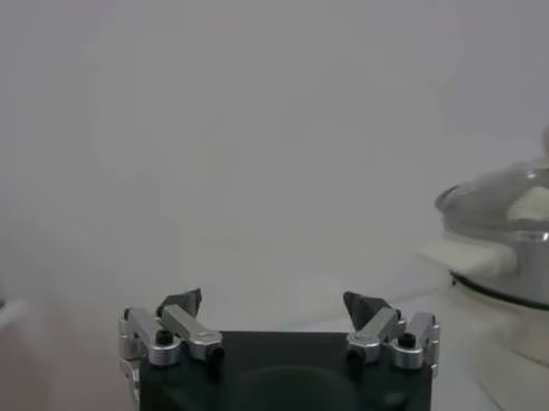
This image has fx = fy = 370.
depth to the steamer @ (x=545, y=263): 28.8 centimeters.
Euclidean the steamer @ (x=545, y=263)–the spot at (x=548, y=161): 23.9 centimeters.
which nearer the spot at (x=22, y=242) or the spot at (x=535, y=239): The spot at (x=535, y=239).
distance from camera to the spot at (x=346, y=151): 64.4 centimeters.
farther one between the spot at (x=272, y=128) and the spot at (x=367, y=386): The spot at (x=272, y=128).
Distance (the spot at (x=346, y=151), the spot at (x=320, y=153)): 4.4 centimeters.
Euclidean the spot at (x=272, y=128)–the spot at (x=535, y=239): 43.9 centimeters.
